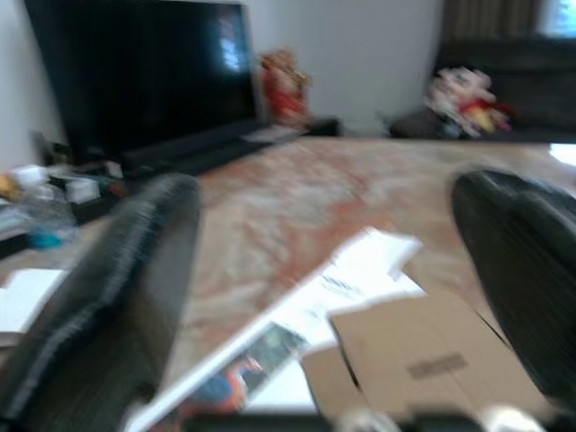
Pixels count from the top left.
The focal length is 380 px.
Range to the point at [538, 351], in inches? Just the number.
2.8
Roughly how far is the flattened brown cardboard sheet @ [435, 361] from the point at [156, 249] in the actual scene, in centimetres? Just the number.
23.1
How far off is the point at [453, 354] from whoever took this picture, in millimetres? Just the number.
251
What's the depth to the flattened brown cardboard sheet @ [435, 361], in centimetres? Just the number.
24.7
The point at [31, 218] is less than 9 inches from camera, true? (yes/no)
No.
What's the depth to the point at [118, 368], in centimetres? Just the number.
6.4
